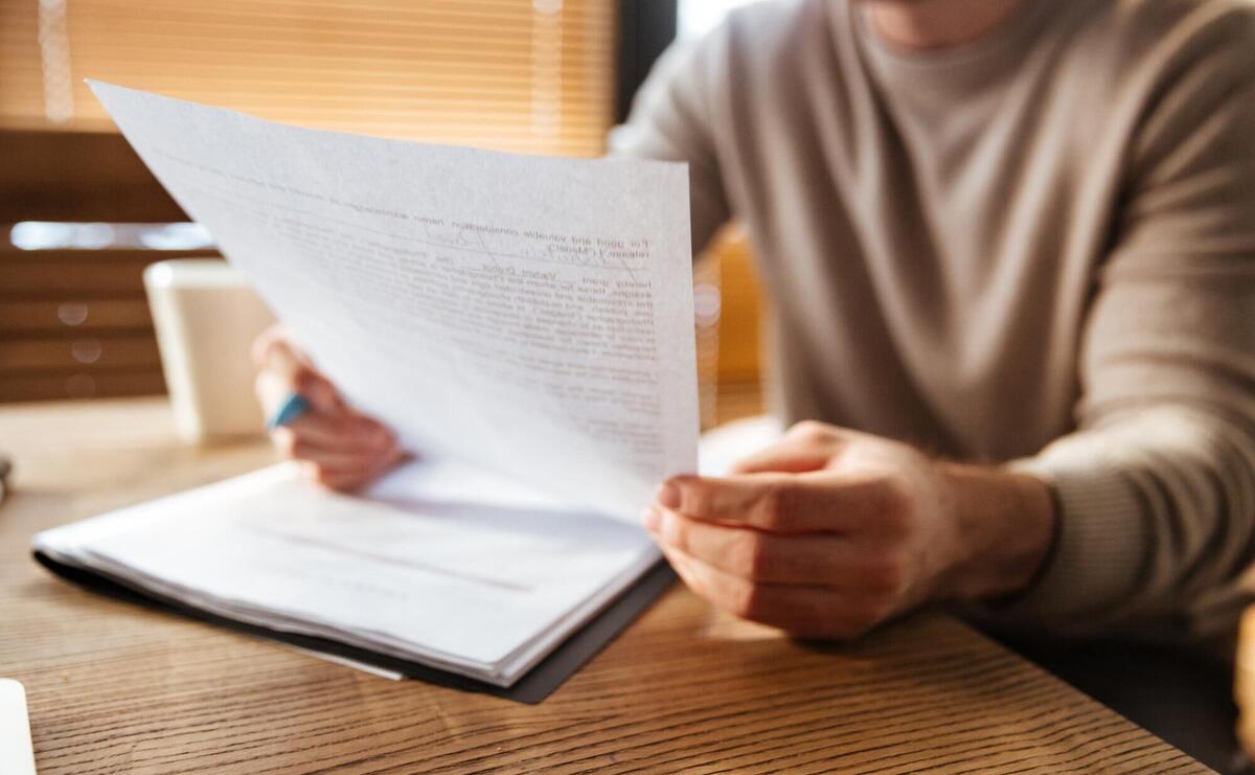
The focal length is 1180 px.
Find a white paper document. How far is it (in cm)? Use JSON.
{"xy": [385, 556], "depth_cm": 51.1}
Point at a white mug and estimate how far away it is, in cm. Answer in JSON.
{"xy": [207, 345], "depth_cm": 72.5}
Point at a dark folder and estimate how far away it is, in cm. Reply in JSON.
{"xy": [517, 691], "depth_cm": 42.4}
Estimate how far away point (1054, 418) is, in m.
0.809
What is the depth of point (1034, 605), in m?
0.534
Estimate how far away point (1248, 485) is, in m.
0.574
